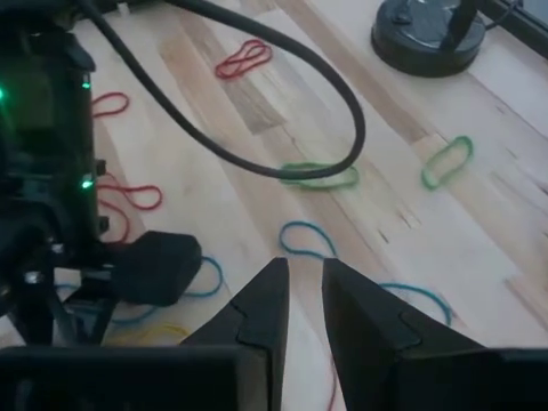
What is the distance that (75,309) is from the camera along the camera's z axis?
22.3 centimetres

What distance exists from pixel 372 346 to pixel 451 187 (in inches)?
12.54

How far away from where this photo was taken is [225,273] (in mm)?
305

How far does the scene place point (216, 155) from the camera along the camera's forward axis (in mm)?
368

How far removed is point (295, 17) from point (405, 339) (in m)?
0.501

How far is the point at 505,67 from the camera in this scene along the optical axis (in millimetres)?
431

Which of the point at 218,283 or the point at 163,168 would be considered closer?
the point at 218,283

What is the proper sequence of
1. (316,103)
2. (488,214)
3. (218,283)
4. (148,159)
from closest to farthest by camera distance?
(218,283) < (488,214) < (148,159) < (316,103)

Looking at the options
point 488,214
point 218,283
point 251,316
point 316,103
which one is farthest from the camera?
point 316,103

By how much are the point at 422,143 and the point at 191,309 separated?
0.895 feet

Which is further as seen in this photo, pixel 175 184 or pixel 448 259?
pixel 175 184

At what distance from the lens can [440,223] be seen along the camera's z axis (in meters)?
0.328

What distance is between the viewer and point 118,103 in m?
0.408

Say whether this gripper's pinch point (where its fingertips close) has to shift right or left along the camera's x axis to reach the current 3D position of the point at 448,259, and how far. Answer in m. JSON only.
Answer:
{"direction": "right", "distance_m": 0.136}

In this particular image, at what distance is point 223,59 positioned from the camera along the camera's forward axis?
0.442 metres

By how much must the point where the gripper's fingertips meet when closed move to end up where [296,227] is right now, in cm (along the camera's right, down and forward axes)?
(1.0, 0.0, 21.8)

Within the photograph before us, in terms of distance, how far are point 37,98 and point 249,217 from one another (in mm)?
194

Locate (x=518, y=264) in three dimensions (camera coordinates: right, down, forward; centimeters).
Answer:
(20.4, 4.9, 30.8)

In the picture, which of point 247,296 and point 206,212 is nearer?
point 247,296

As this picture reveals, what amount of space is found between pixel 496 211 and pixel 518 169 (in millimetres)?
59

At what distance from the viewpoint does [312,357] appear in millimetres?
271

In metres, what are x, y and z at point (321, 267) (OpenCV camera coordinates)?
(0.039, 0.052, 0.307)

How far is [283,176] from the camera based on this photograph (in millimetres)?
346

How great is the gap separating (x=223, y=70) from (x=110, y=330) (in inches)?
11.96

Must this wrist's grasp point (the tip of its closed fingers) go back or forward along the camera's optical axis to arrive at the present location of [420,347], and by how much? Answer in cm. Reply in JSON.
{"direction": "back", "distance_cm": 5.1}

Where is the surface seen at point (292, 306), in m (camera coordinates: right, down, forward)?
(0.015, 0.079, 0.291)

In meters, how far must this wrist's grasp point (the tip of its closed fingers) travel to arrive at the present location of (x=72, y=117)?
0.157
